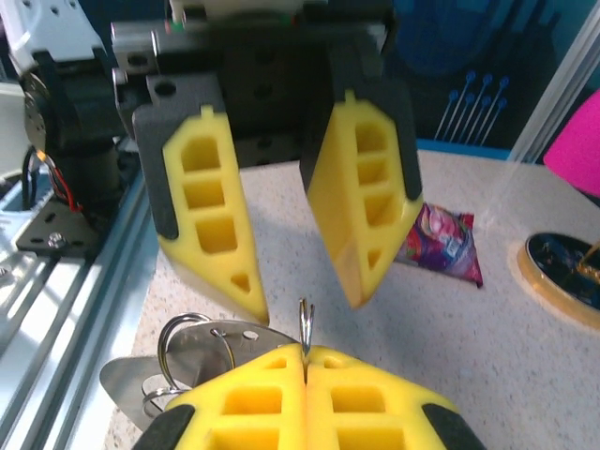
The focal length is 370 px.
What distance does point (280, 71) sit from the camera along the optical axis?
0.125 m

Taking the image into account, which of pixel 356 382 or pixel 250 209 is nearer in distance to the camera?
pixel 356 382

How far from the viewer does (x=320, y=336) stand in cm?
32.5

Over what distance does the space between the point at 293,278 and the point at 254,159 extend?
0.231 metres

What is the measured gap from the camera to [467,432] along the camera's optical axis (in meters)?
0.056

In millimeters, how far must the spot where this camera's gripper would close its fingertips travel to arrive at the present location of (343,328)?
253

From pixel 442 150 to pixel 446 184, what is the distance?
18.0cm

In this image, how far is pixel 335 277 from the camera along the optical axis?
38.6 centimetres

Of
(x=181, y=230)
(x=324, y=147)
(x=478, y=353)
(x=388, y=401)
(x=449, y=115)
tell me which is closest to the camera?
(x=388, y=401)

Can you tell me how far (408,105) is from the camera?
0.120 meters

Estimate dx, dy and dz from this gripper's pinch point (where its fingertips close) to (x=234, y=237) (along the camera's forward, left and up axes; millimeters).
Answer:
(16, 21, 32)

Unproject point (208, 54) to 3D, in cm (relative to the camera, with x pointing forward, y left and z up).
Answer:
(11.3, 2.9, 5.4)

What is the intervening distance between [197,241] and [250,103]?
6.0 cm

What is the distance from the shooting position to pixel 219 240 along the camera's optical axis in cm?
11.0

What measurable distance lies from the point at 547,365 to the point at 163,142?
1.297 ft

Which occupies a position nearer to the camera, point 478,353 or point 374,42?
point 374,42

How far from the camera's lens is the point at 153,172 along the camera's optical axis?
101mm

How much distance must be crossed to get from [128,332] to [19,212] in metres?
0.200

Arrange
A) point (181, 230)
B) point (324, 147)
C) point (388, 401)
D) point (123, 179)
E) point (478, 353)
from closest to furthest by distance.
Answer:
1. point (388, 401)
2. point (181, 230)
3. point (324, 147)
4. point (478, 353)
5. point (123, 179)

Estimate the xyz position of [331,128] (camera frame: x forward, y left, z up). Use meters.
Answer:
(0.120, -0.010, 0.033)

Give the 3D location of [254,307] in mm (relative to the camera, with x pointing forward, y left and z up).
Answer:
(103, 13, -22)

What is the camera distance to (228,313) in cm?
32.5

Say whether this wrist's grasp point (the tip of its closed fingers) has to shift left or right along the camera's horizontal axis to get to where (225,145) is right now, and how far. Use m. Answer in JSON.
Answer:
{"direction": "left", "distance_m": 0.023}

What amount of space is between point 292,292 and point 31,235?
253 millimetres

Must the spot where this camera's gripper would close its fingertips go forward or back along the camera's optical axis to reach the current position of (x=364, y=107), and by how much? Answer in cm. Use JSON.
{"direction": "forward", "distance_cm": 2.4}

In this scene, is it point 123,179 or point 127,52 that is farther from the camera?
point 123,179

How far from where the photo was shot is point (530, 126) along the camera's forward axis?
765 mm
